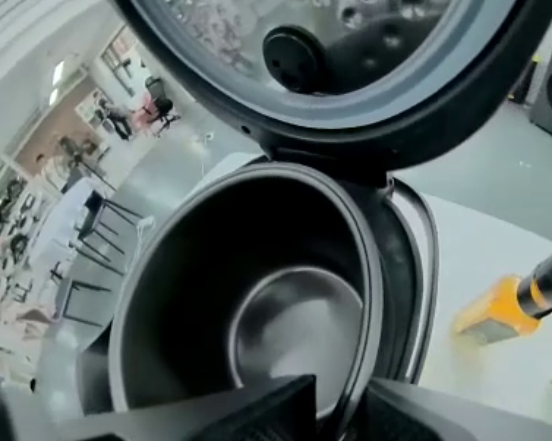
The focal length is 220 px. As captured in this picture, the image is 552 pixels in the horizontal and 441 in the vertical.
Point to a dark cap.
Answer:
(526,298)

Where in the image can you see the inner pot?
[273,330]

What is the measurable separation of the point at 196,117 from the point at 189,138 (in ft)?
2.81

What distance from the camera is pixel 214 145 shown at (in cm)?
265.0

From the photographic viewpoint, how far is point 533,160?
986mm

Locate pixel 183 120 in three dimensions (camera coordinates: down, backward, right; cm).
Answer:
(-190.4, -426.8, -179.1)

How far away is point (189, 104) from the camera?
180.88 inches

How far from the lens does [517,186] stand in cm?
97.1

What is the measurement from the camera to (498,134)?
4.069 feet

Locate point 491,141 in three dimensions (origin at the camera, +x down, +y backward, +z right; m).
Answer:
(-0.751, -1.232, 1.617)

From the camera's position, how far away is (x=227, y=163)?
661mm

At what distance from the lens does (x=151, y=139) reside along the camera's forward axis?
15.803 feet

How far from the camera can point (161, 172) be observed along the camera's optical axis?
3.00 meters
